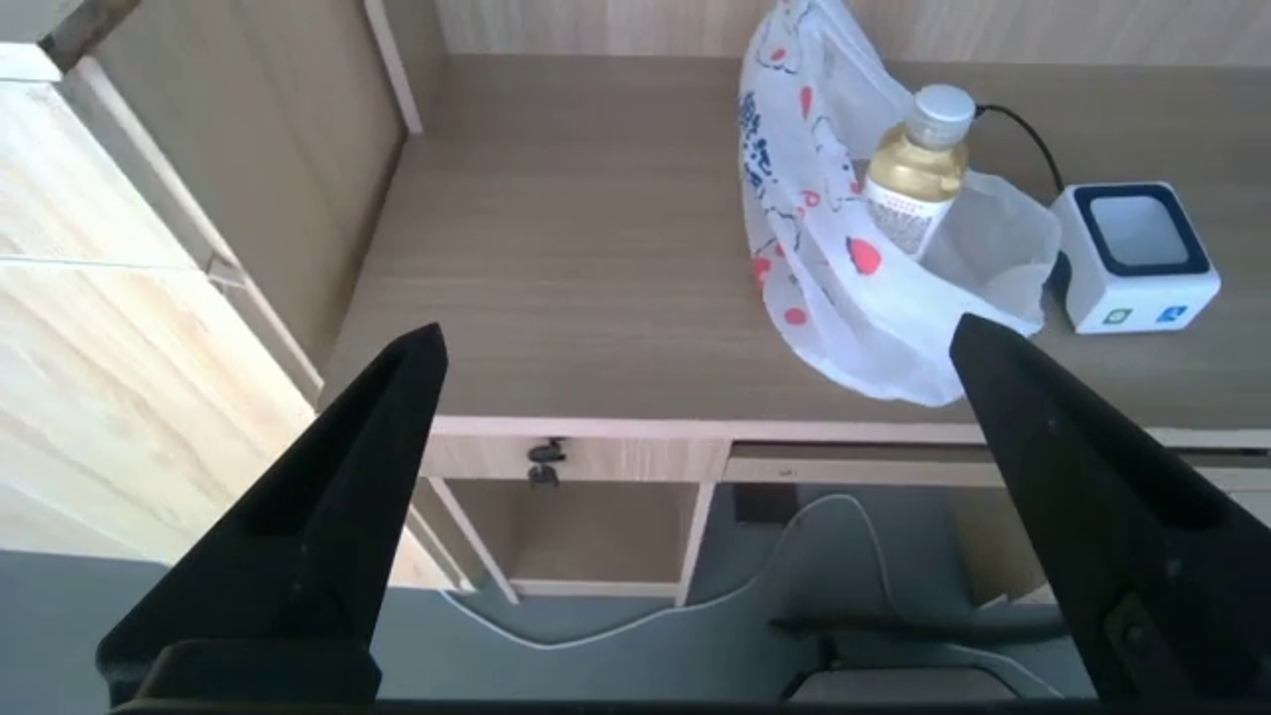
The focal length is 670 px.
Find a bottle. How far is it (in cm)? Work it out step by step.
Pixel: (916, 175)
Endpoints: (883, 142), (960, 186)
Apparent size = sqrt((960 - 883)^2 + (186 - 142)^2) = 89 px
True size ≈ 5.3 cm
Depth = focal length * true size / apparent size = 670 * 5.3 / 89 = 39.9 cm
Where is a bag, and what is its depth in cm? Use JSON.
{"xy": [866, 308], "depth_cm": 42.2}
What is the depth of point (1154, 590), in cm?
7.8
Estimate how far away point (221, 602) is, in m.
0.072
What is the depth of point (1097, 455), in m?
0.088
